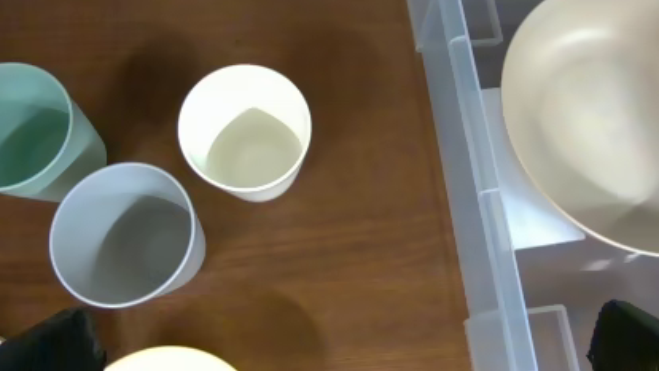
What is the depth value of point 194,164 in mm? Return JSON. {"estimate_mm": 293}
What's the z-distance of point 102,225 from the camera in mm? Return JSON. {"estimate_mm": 331}
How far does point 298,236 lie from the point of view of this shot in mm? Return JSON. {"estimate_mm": 371}
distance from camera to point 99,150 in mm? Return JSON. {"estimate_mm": 357}
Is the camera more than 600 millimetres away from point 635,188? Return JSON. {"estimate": false}
